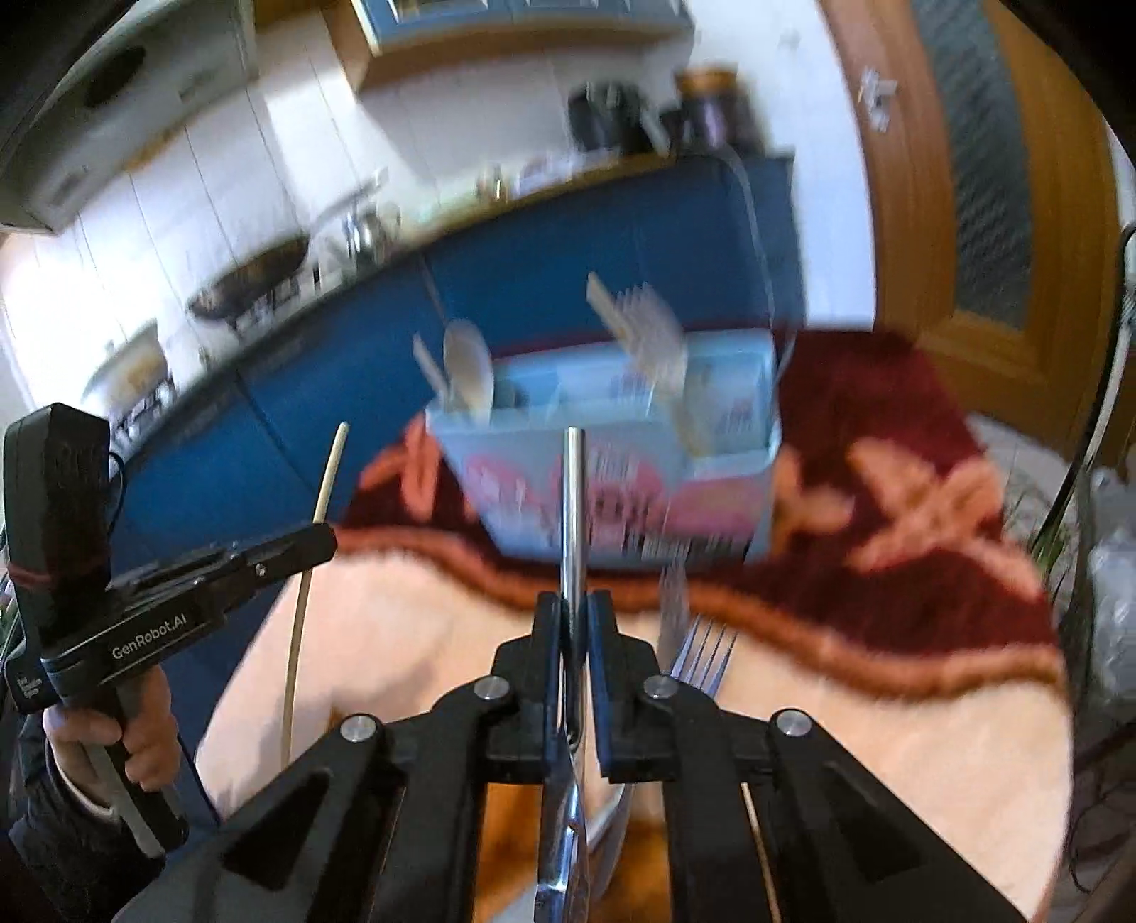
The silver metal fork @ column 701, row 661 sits 20.5 cm from the camera.
